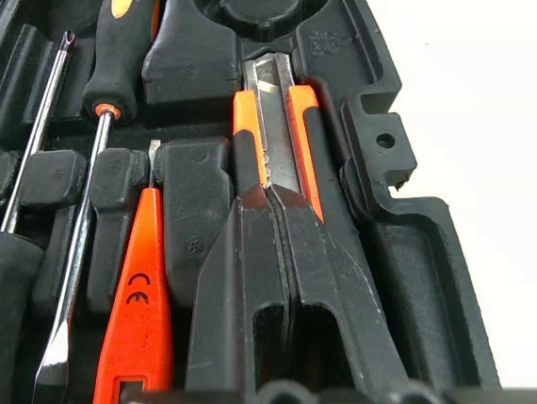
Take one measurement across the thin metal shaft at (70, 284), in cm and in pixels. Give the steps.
Physical size ≈ 8.3 cm
Edges: (50, 385), (105, 112)
Size in the image = √((105 − 50)² + (385 − 112)²) = 278 px
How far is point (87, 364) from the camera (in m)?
0.091
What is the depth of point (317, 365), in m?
0.060
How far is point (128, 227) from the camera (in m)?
0.104
